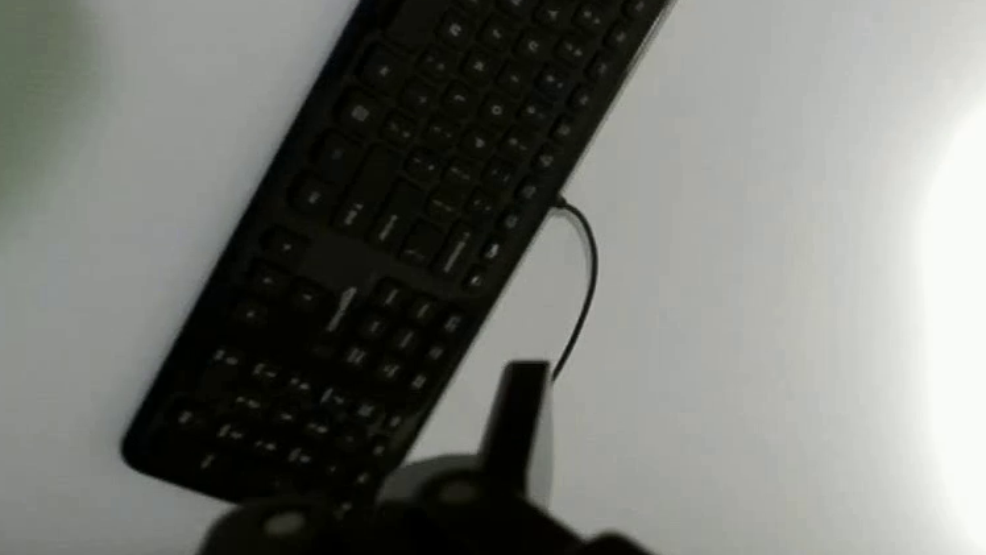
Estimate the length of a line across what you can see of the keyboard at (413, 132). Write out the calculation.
Real size ≈ 13.5 cm
Endpoints: (318, 77), (549, 211)
Apparent size = sqrt((549 - 318)^2 + (211 - 77)^2) = 267 px
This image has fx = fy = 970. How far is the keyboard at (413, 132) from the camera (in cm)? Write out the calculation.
Distance = focal length * real size / apparent size = 970 * 13.5 / 267 = 49.0 cm
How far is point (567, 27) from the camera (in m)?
0.498
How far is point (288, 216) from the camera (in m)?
0.478
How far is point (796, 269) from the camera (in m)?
0.641
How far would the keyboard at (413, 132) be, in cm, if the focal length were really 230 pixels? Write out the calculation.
Distance = focal length * real size / apparent size = 230 * 13.5 / 267 = 11.6 cm
